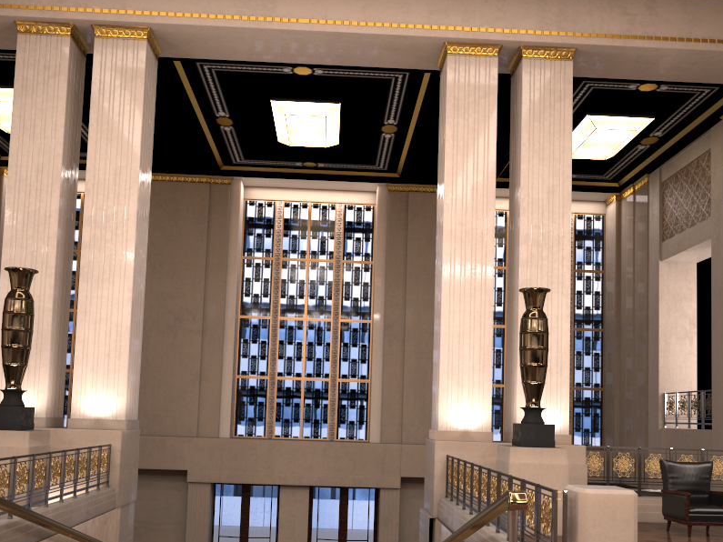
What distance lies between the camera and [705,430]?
13.4m

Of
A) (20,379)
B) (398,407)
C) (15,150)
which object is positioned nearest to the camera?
(20,379)

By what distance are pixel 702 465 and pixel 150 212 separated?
1237 cm

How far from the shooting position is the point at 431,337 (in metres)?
17.3

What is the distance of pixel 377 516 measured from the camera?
1677 cm

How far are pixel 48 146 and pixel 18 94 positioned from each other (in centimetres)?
83

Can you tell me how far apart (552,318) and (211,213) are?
9.26 meters

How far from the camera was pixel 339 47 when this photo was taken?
37.8ft

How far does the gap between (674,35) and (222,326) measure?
10.3m

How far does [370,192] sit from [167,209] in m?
4.52

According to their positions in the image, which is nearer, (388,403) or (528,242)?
(528,242)

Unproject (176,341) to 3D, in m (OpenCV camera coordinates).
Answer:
(-3.95, 1.51, 17.05)

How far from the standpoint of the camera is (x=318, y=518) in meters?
16.7

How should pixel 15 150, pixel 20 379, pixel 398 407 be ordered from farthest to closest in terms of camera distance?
pixel 398 407 > pixel 15 150 > pixel 20 379

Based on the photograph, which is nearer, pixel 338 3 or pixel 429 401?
pixel 338 3

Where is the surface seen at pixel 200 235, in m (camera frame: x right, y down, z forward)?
(-3.48, -0.74, 17.48)

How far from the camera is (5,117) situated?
14508 mm

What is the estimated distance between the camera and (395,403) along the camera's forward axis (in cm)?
1705

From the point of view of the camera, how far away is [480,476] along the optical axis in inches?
307

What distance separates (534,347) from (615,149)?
7.24m

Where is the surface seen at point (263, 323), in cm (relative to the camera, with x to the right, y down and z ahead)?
(-219, 117, 1786)

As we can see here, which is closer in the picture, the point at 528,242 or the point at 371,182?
the point at 528,242

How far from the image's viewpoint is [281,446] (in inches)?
646
